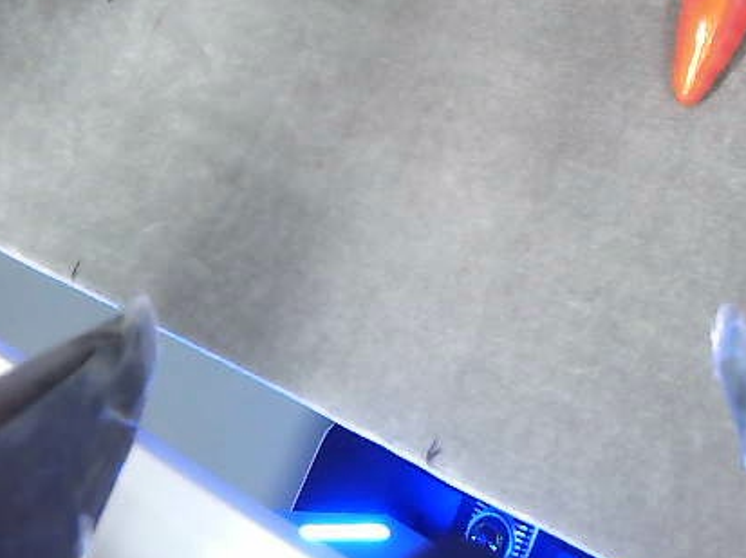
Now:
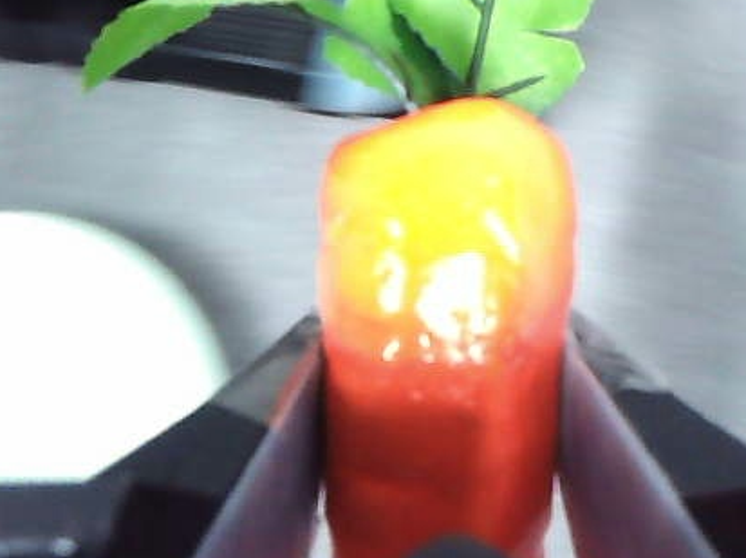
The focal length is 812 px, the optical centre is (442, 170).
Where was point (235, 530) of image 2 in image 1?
on the gripper
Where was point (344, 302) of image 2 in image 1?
moved
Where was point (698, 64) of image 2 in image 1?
out of view
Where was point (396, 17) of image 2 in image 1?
out of view
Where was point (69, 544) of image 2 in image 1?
on the gripper
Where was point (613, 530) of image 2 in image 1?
on the gripper
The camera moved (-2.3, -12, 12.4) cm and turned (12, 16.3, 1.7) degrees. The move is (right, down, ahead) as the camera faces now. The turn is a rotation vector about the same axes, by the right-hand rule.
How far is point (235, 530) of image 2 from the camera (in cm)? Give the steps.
Match in image 1: it moves with the camera, so can't triangulate
Depth ≈ 7.1 cm
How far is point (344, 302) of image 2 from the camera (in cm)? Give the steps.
Match in image 1: it moved, so can't triangulate
Depth ≈ 10.3 cm
